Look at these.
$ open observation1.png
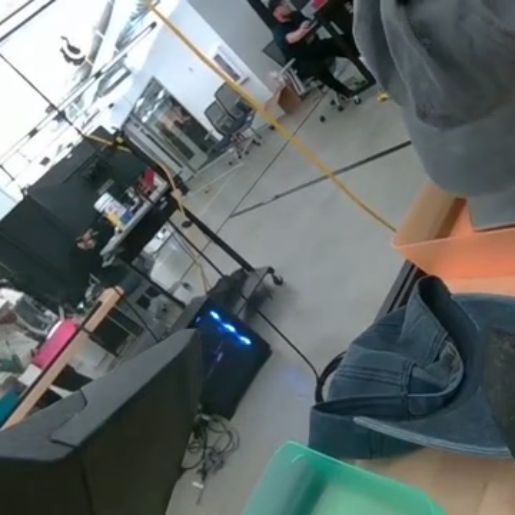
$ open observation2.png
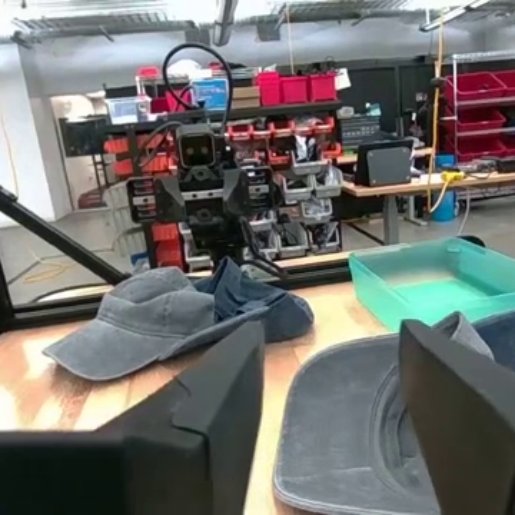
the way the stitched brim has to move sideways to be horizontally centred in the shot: left.
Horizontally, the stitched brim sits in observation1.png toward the right.
